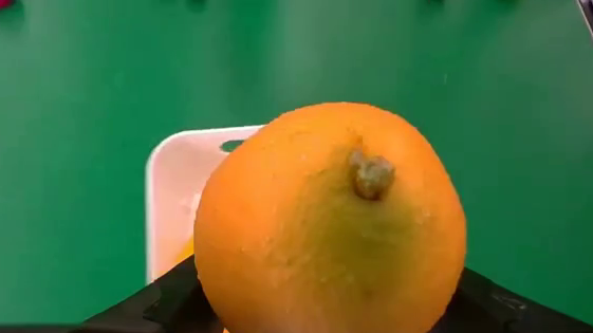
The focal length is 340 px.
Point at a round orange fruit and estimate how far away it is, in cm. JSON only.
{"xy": [330, 238], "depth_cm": 6.0}
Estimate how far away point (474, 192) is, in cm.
27.9
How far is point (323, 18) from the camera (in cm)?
32.7
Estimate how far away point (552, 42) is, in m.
0.340
